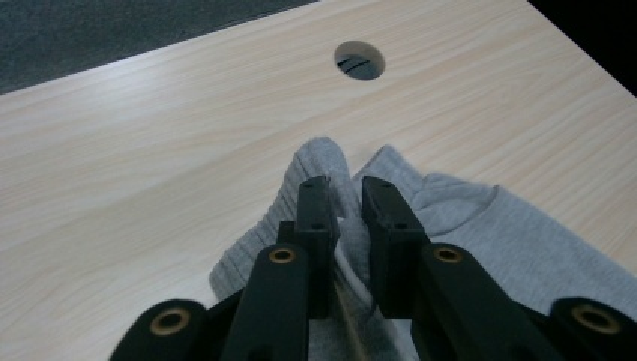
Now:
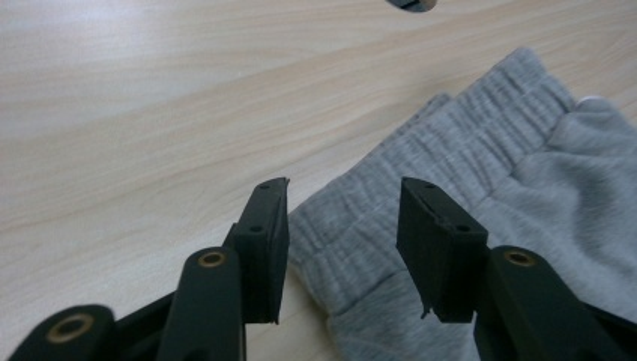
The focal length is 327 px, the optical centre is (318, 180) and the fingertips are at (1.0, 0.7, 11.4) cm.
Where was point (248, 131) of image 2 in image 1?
[246, 188]
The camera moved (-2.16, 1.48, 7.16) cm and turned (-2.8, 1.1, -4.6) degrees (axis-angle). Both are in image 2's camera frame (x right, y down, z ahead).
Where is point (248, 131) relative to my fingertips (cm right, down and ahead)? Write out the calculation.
In image 1: (246, 188)
Lens distortion: small
With the camera's turn undone = (246, 188) rotated by (2.8, -1.1, 4.6) degrees = (240, 166)
Shift in y = 166 - 131 = 35 px
Pixels from centre = 166 - 180 = -14 px
Depth = (focal length * move down - pixels from centre * move ahead) / shift = (327 * 1.48 - (-14) * 7.16) / 35 = (483.96 - (-100.24)) / 35 = 584.2 / 35 = 16.7 cm
Right of the camera = (x - centre x) * depth / focal length = (248 - 318) * 16.7 / 327 = -3.6 cm
Down from the camera = (y - centre y) * depth / focal length = (131 - 180) * 16.7 / 327 = -2.5 cm
From the fingertips = (right, down, depth) - fingertips = (-3.6, -2.5, 16.7) - (1.0, 0.7, 11.4) = (-4.6, -3.2, 5.3) cm
Between the fingers? no
